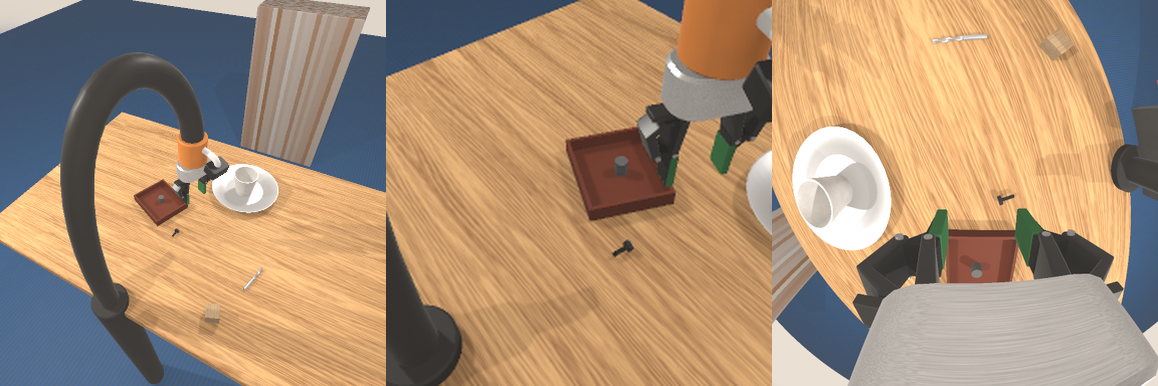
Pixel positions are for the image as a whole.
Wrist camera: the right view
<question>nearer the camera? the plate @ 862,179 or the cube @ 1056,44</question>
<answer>Pretty sure it's the cube.</answer>
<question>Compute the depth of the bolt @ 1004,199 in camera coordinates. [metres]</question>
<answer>Maybe 0.289 metres.</answer>
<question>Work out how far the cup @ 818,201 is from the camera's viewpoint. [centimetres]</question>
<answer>The camera is 25.9 centimetres from the cup @ 818,201.</answer>
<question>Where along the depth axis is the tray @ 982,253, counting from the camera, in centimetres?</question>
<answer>The camera is 32.3 centimetres from the tray @ 982,253.</answer>
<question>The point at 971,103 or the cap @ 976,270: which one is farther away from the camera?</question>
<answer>My answer is the cap @ 976,270.</answer>
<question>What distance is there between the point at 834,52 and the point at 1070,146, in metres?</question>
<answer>Approximately 0.430 metres.</answer>
